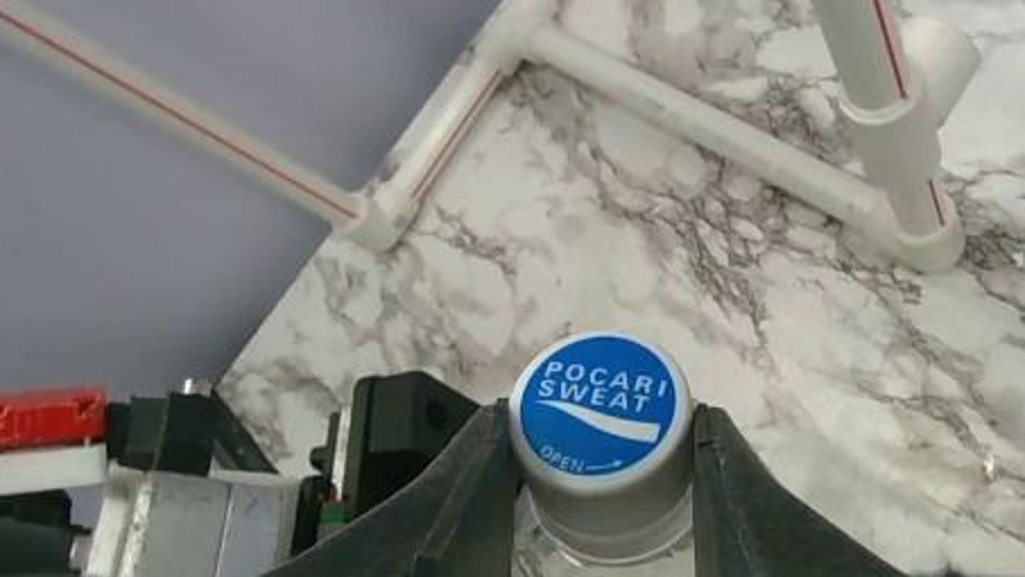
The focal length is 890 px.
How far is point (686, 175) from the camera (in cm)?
58.8
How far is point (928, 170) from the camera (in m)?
0.38
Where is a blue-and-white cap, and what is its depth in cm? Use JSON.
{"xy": [603, 403], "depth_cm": 13.5}
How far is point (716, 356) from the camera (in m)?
0.54
